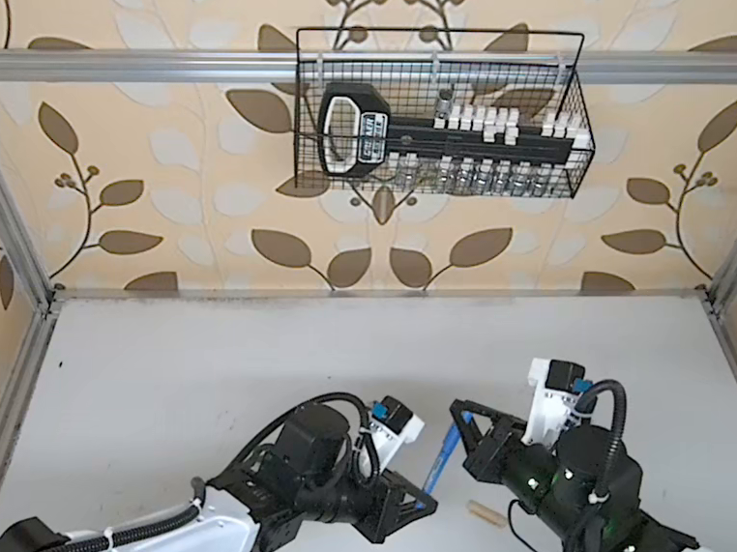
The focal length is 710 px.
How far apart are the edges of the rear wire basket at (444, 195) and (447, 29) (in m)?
0.227
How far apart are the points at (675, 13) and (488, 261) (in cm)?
44.7
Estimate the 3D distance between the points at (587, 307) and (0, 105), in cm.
96.6
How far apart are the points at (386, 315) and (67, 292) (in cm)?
56.6
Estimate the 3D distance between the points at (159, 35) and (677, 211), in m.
0.817
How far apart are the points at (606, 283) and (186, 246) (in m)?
0.724
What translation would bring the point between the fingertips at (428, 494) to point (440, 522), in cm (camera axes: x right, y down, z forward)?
1.2, 3.0, -1.0
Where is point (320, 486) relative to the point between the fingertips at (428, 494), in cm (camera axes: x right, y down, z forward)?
-12.2, -3.0, -12.3
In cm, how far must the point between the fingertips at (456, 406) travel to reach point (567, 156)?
33.2
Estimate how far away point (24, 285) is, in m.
1.219
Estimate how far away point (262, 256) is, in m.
1.208
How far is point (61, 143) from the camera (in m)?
1.044
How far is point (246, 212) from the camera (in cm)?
113.1
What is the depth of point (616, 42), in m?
0.920
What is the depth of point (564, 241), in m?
1.174
